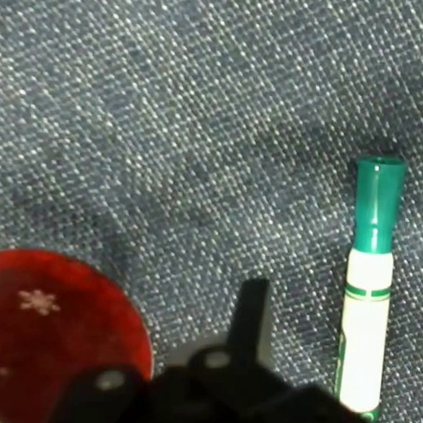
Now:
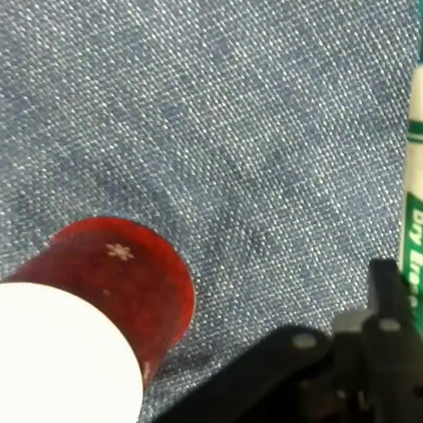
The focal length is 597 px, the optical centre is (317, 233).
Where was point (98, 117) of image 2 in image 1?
[15, 110]
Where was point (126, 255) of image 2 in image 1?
[48, 306]
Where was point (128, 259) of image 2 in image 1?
[49, 314]
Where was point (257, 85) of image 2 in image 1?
[239, 64]
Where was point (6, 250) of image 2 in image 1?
out of view
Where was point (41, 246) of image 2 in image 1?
out of view
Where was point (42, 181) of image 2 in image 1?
out of view
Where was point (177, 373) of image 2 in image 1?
out of view
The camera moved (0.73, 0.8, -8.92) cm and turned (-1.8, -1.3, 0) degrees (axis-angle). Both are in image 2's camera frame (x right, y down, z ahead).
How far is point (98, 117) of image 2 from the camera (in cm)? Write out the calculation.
Same point in image 1: (15, 110)
Lens distortion: small
With the camera's turn undone = (15, 110) rotated by (1.8, 1.3, 0) degrees = (30, 92)
Parallax in x = 30 - 98 = -68 px
Pixels from centre = 30 - 317 = -287 px
Depth = (focal length * move right - pixels from centre * move ahead) / parallax = (597 * 0.73 - (-287) * (-8.92)) / (-68) = (435.81 - 2560.04) / (-68) = -2124.23 / (-68) = 31.2 cm
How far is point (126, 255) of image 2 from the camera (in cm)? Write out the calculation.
Same point in image 1: (48, 306)
Lens distortion: small
With the camera's turn undone = (48, 306) rotated by (1.8, 1.3, 0) degrees = (65, 286)
Parallax in x = 65 - 126 = -61 px
Pixels from centre = 65 - 317 = -252 px
Depth = (focal length * move right - pixels from centre * move ahead) / parallax = (597 * 0.73 - (-252) * (-8.92)) / (-61) = (435.81 - 2247.84) / (-61) = -1812.03 / (-61) = 29.7 cm
